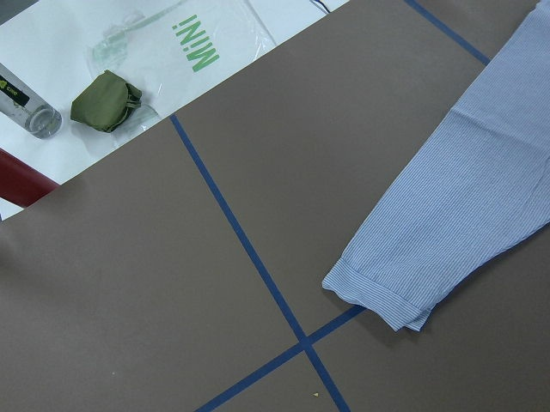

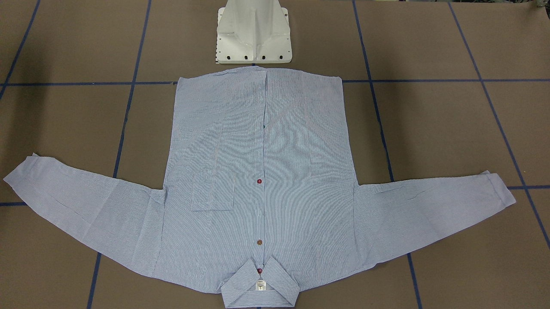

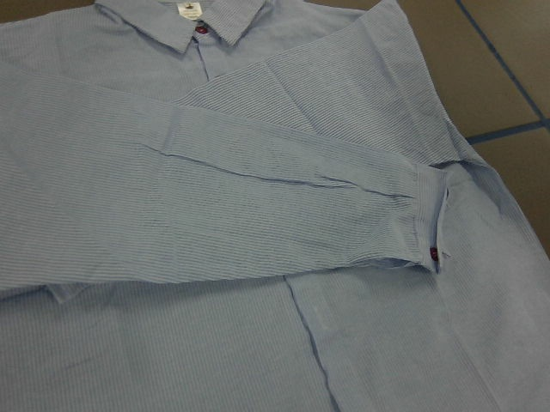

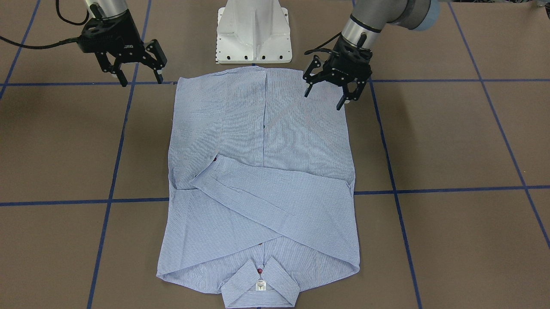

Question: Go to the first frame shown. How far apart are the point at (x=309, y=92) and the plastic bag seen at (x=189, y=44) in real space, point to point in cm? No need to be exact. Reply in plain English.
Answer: That's roughly 37 centimeters.

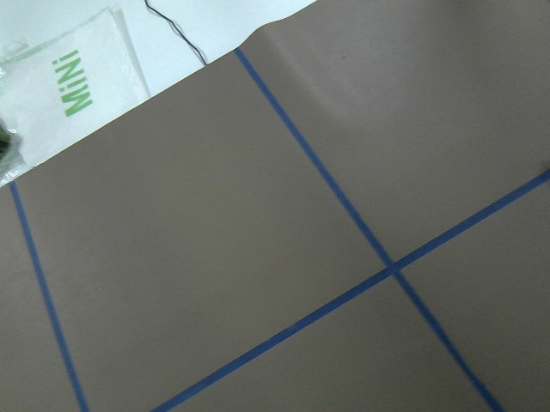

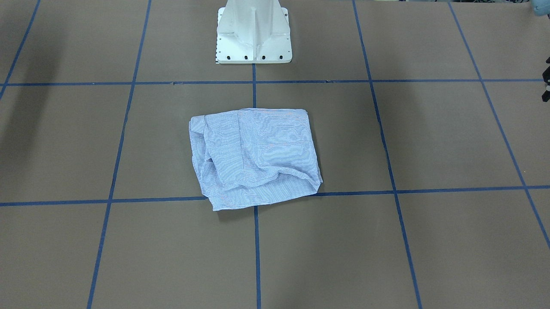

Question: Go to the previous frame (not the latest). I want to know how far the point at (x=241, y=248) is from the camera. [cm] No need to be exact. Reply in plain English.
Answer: That's 47 centimeters.

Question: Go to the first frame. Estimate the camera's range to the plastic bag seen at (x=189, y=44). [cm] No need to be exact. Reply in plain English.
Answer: About 82 centimeters from the camera.

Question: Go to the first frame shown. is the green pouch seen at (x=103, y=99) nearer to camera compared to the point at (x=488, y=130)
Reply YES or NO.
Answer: NO

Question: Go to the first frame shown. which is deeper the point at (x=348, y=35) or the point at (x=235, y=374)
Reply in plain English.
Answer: The point at (x=348, y=35) is the more distant one.

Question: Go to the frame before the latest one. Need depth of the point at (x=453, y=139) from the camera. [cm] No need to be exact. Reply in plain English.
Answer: The camera is 46 centimeters from the point at (x=453, y=139).

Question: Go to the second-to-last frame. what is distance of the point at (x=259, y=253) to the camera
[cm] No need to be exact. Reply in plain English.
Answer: 46 centimeters from the camera.

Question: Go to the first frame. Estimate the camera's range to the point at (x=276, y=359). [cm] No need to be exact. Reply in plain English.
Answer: The camera is 44 centimeters from the point at (x=276, y=359).

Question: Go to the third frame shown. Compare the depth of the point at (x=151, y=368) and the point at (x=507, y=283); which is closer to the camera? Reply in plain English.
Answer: The point at (x=151, y=368).

